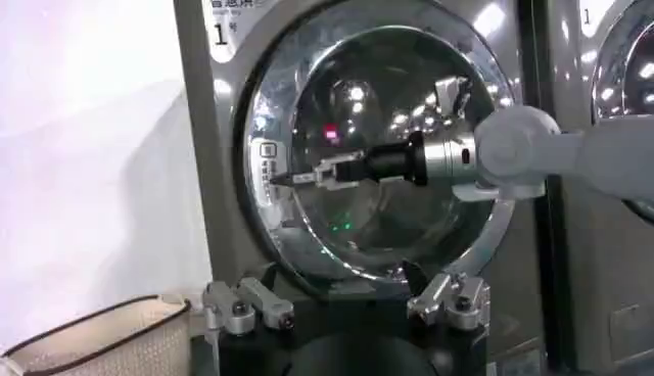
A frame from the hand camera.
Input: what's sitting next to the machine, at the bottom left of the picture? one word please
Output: basket
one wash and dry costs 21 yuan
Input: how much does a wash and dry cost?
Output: a wash and dry costs 21 yuan.
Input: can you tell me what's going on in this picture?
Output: a white robot arm is reaching across the round glass door of a grey laundry machine, with a woven basket at the lower left and another gripper's jaws at the bottom.
Input: Who's farther from the camera here, the door at pixel x=379, y=91 or the spot at pixel x=266, y=63?
Output: the door at pixel x=379, y=91
